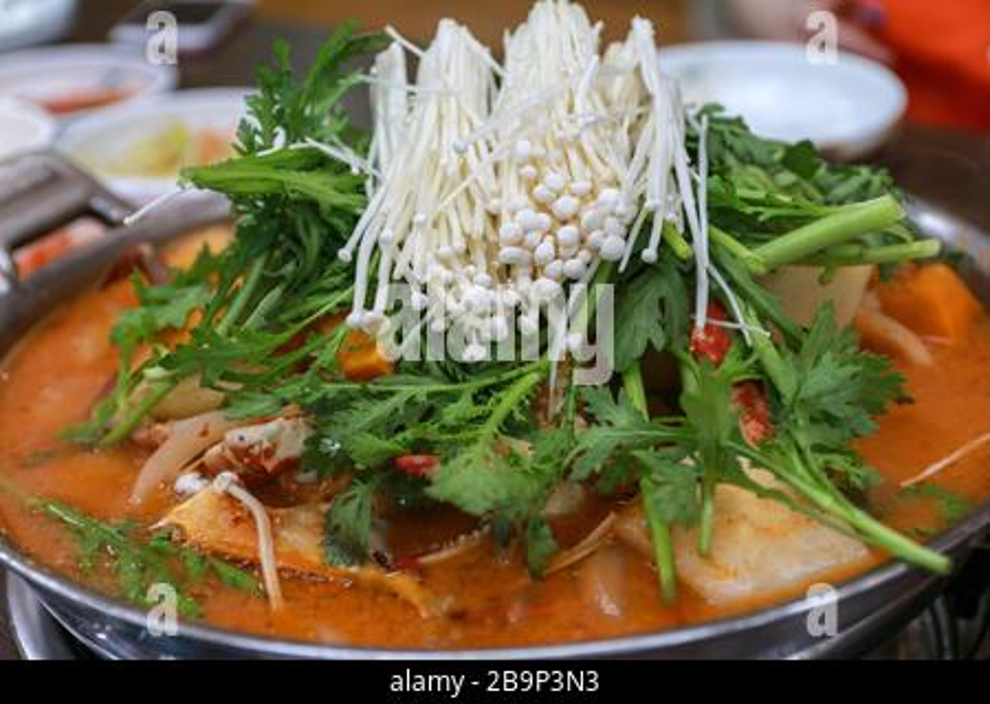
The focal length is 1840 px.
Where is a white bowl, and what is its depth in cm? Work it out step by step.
Position in the image: (793, 91)
Edges: (661, 60), (900, 117)
Size in the image = √((900 − 661)² + (117 − 60)²) = 246 px
Physical size ≈ 11.9 cm
Distance from the camera = focal length × physical size / size in the image = 1840 × 11.9 / 246 = 89.0 cm
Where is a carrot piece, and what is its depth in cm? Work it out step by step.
Position in the image: (931, 302)
Edges: (878, 287), (975, 315)
Size in the image = √((975 − 878)² + (315 − 287)²) = 101 px
Physical size ≈ 3.1 cm
Distance from the camera = focal length × physical size / size in the image = 1840 × 3.1 / 101 = 56.5 cm
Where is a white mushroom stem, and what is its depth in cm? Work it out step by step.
Position in the image: (260, 529)
Edges: (229, 471), (282, 606)
Size in the image = √((282 − 229)² + (606 − 471)²) = 145 px
Physical size ≈ 3.9 cm
Distance from the camera = focal length × physical size / size in the image = 1840 × 3.9 / 145 = 49.5 cm
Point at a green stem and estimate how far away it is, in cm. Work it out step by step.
Position in the image: (650, 502)
Edges: (632, 368), (672, 601)
Size in the image = √((672 − 632)² + (601 − 368)²) = 236 px
Physical size ≈ 5.8 cm
Distance from the camera = focal length × physical size / size in the image = 1840 × 5.8 / 236 = 45.2 cm
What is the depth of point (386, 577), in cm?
47.1
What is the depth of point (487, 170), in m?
0.50
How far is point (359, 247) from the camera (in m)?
0.50
